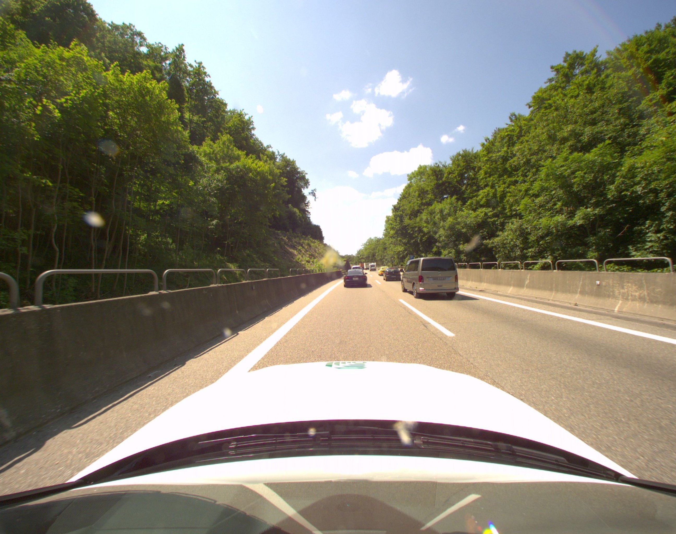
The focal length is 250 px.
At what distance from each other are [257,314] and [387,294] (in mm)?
7764

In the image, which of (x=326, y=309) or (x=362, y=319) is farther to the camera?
(x=326, y=309)

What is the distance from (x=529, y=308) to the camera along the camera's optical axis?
28.2 ft

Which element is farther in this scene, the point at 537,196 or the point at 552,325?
the point at 537,196

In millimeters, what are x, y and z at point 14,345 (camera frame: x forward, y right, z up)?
(2457, -3190, -768)

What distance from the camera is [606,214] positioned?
14458 millimetres

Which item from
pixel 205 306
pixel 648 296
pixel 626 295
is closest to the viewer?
pixel 205 306

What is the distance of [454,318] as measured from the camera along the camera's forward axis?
7178 millimetres

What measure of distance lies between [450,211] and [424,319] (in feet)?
97.2

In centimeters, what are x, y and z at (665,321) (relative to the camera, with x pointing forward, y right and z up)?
(619, 791, -135)

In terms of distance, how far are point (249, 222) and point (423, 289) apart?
40853 millimetres

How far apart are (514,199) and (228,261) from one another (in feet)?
116

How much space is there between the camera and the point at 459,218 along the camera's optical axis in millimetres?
30726

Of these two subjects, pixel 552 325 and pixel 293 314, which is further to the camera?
pixel 293 314

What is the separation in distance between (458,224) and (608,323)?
96.1 feet

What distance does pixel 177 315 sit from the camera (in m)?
4.74

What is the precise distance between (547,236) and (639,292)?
11.4 m

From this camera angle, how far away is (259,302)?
29.1ft

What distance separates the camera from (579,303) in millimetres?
8619

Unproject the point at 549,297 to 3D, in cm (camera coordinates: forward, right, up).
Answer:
(1006, 821, -125)

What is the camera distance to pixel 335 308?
31.3 ft

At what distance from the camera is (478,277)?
16.1 meters

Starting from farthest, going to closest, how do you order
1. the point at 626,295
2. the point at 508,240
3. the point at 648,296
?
the point at 508,240, the point at 626,295, the point at 648,296
